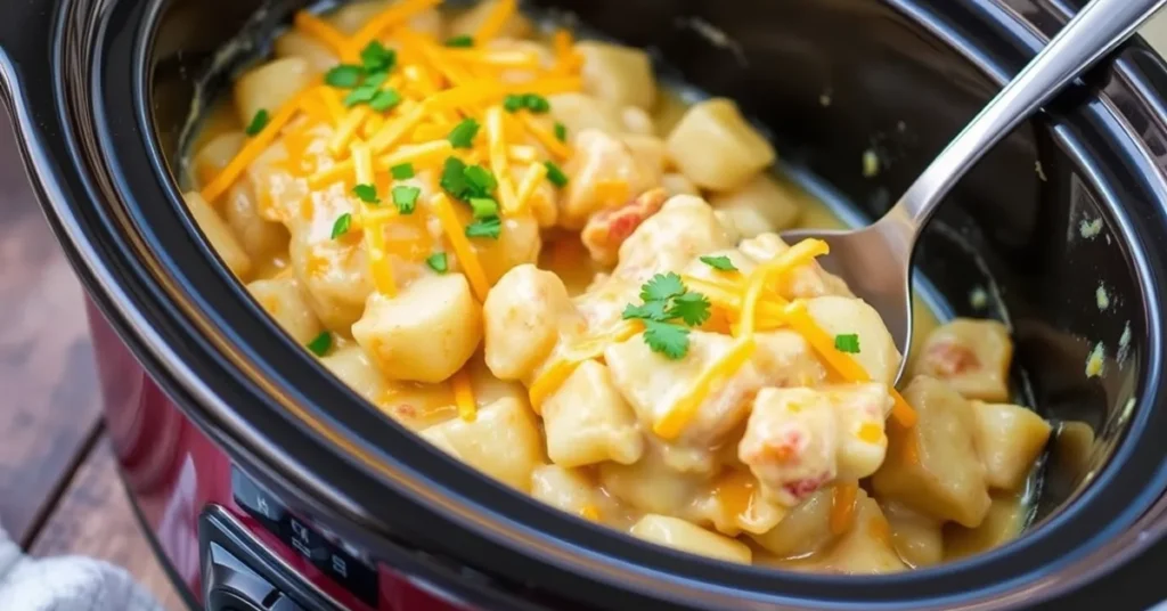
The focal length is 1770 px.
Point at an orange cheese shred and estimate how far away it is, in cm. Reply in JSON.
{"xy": [460, 245], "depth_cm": 35.0}
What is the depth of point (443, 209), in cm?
34.8
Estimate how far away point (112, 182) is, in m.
0.300
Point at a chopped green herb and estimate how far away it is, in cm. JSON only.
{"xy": [669, 314], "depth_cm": 32.1}
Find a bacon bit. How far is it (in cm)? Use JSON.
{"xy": [619, 226], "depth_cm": 36.7}
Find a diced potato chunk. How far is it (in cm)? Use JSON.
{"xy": [814, 438], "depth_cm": 30.1}
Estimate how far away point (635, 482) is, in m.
0.322
